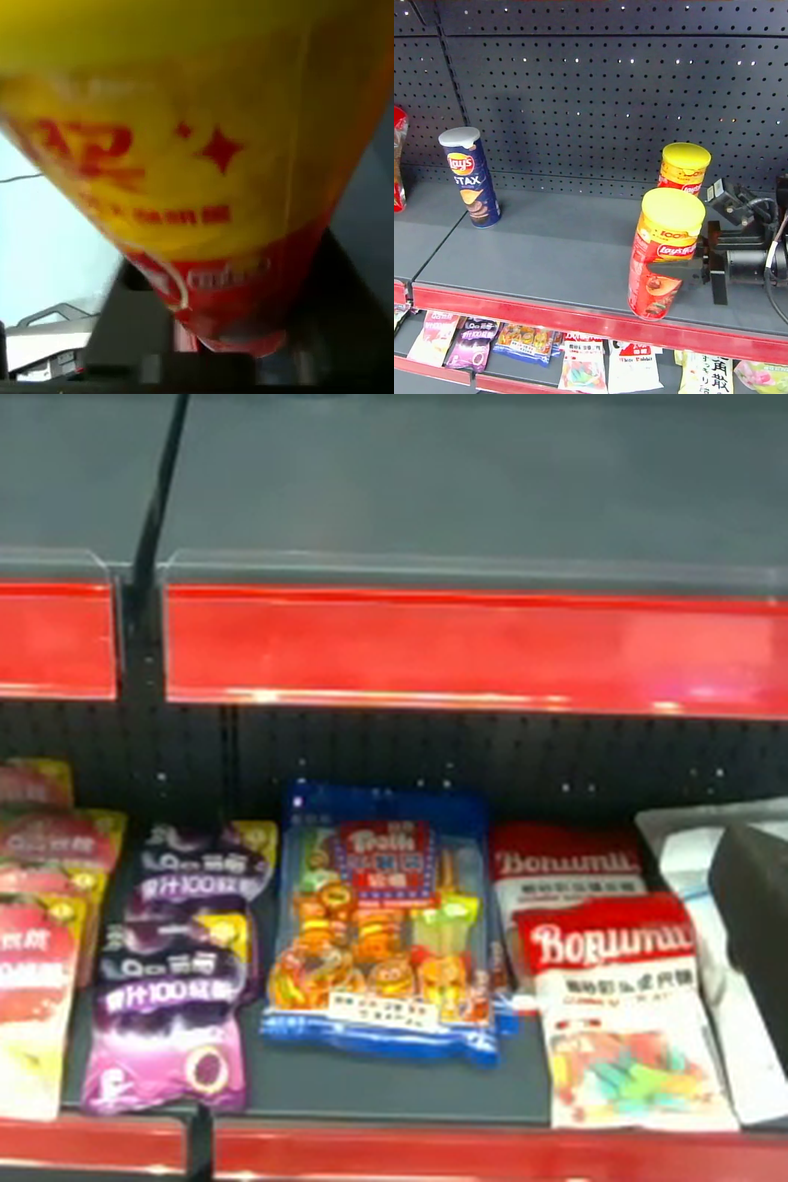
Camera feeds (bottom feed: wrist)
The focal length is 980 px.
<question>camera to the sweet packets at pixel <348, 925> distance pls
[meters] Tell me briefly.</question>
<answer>The sweet packets at pixel <348, 925> lies at roughly 0.708 m from the camera.</answer>
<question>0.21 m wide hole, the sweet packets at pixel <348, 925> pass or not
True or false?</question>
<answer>True.</answer>
